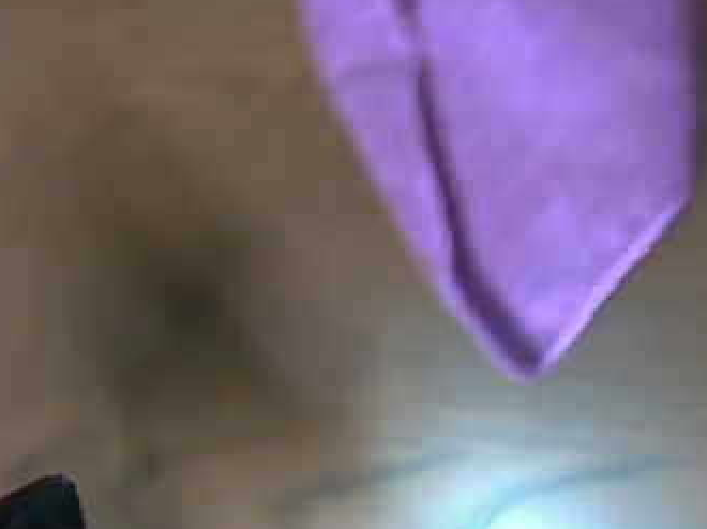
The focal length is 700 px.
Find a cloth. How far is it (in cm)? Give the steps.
Location: (519, 101)
Endpoints: (354, 142), (695, 142)
Apparent size = 695 - 354 = 341 px
Physical size: about 14.4 cm
Distance from the camera = focal length * physical size / apparent size = 700 * 14.4 / 341 = 29.6 cm
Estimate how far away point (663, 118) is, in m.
0.262
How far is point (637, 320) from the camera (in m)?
0.277
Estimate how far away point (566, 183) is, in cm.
28.2
